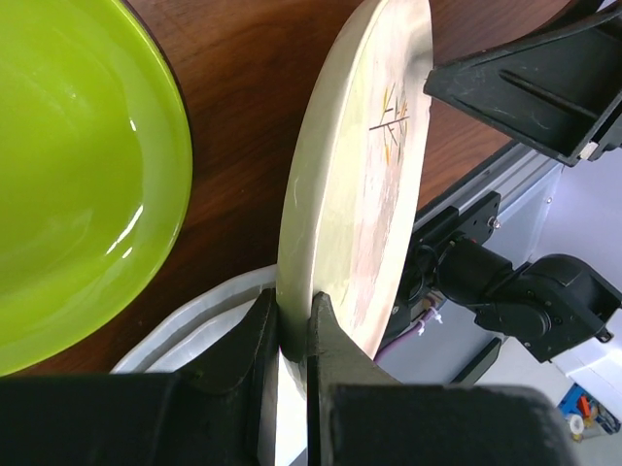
The difference in camera distance, the spot at pixel (488, 184) minus the spot at pixel (324, 373), is 35.1 cm.
Seen from the camera, the spot at pixel (255, 282) lies further off than the spot at pixel (86, 268) by about 3.6 cm.
Looking at the spot at pixel (352, 170) and the spot at pixel (52, 143), the one further back is the spot at pixel (352, 170).
In the real scene, the spot at pixel (86, 268) and the spot at pixel (488, 184) are separated by 39.9 cm, point to point.
Looking through the camera, the spot at pixel (495, 433) is about 3.0 cm away.
